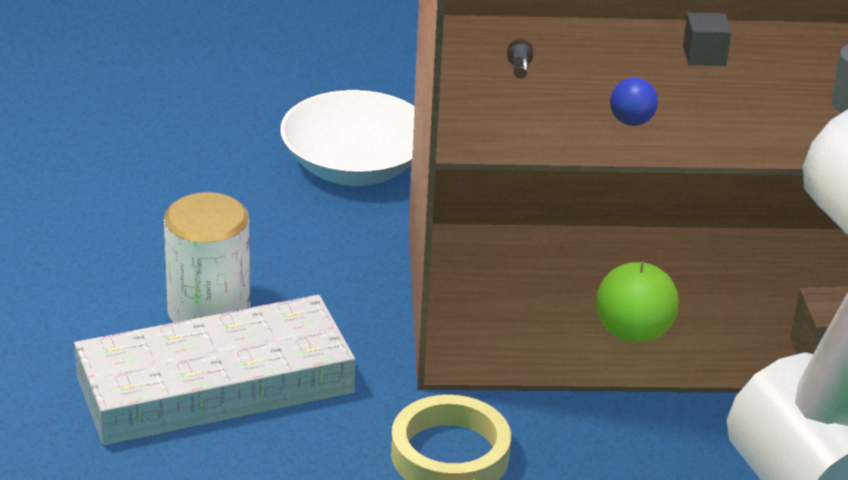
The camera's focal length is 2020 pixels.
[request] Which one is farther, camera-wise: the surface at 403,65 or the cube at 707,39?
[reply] My answer is the surface at 403,65.
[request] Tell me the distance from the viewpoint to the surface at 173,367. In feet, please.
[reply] It's roughly 5.6ft from the lens.
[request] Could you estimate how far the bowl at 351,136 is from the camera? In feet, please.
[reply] Approximately 6.8ft.
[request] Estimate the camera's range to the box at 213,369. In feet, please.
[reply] Close to 5.6ft.
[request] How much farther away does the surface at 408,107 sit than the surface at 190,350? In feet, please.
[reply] Around 1.1ft, I think.
